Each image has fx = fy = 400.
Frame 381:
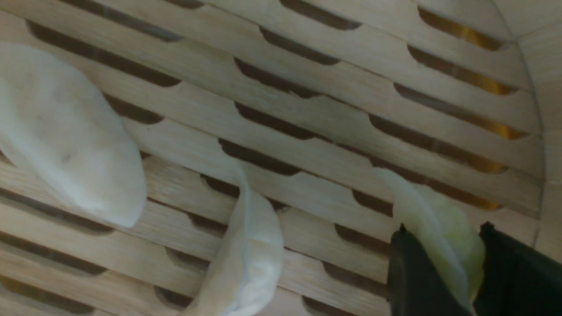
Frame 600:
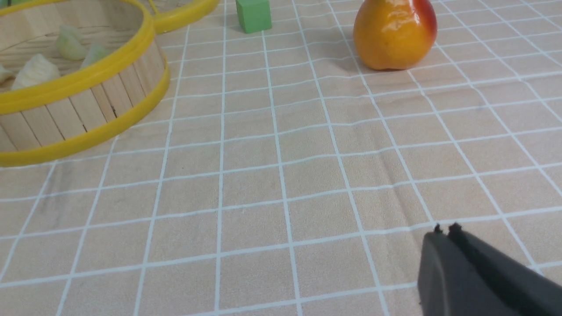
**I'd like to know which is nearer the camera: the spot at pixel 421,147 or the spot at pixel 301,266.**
The spot at pixel 301,266 is the nearer one.

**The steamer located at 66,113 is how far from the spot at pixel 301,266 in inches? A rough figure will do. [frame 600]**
Somewhere around 9 inches.

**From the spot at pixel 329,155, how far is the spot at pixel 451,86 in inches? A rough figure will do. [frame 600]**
6 inches or so.

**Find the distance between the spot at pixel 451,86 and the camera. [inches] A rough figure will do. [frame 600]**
Around 15 inches.

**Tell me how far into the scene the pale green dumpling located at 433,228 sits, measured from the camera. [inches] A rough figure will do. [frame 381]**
It's 5 inches away.

